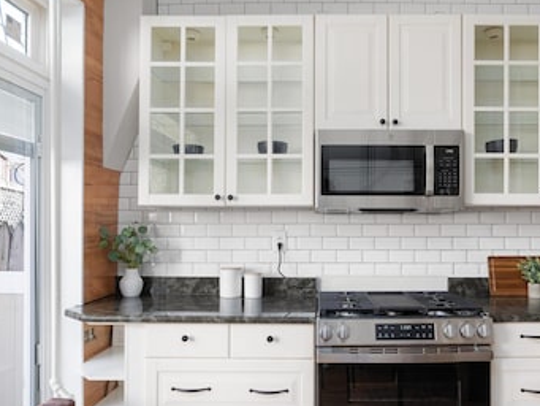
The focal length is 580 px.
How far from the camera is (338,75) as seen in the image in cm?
299

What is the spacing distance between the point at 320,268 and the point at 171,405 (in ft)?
3.71

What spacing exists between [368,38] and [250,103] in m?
0.69

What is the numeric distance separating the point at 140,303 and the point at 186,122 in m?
0.96

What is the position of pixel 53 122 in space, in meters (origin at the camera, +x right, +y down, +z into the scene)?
(-0.98, -0.36, 2.75)

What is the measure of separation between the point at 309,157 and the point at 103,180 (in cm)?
113

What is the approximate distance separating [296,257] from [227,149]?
75 cm

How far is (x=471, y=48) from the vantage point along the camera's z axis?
294cm

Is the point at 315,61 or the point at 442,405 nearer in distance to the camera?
the point at 442,405

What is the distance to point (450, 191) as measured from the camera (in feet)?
9.52

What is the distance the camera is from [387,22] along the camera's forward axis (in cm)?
296

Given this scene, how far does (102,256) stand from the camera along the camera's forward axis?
322 cm

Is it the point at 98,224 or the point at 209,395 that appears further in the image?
the point at 98,224

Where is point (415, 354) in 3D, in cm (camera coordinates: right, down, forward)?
(64, 66, 248)

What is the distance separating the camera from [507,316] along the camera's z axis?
8.40 ft

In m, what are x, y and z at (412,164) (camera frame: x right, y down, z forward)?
(0.73, -0.20, 2.93)

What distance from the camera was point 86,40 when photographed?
3065 millimetres

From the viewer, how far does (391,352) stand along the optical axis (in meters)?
2.49

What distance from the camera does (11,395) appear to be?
103 inches

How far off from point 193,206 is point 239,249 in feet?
1.43
